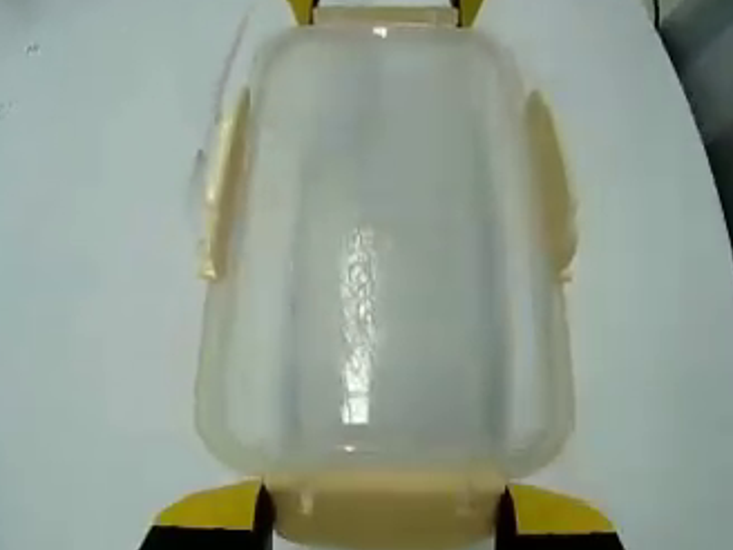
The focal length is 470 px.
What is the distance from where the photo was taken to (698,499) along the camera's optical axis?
197 mm

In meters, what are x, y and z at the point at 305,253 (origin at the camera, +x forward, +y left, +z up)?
(0.193, 0.025, 0.009)

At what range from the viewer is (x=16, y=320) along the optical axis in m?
0.27

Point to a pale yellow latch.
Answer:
[381,510]

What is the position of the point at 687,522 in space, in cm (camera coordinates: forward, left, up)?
(19.4, -17.9, -14.1)

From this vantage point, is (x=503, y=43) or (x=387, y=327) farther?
(x=503, y=43)

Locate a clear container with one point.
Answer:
(381, 240)

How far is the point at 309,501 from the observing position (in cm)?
11.0

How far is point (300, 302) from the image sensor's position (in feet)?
0.62

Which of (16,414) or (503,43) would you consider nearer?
(16,414)

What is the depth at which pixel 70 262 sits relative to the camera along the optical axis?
0.912ft

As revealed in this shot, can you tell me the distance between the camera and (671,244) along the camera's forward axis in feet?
0.81

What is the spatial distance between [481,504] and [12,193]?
0.40 m

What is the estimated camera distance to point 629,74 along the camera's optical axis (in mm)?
291

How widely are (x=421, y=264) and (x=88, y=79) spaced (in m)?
0.35

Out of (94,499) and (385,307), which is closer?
(385,307)

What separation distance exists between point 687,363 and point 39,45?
24.80 inches

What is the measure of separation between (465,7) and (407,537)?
0.630 feet

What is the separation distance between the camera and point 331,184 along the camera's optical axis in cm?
19.1
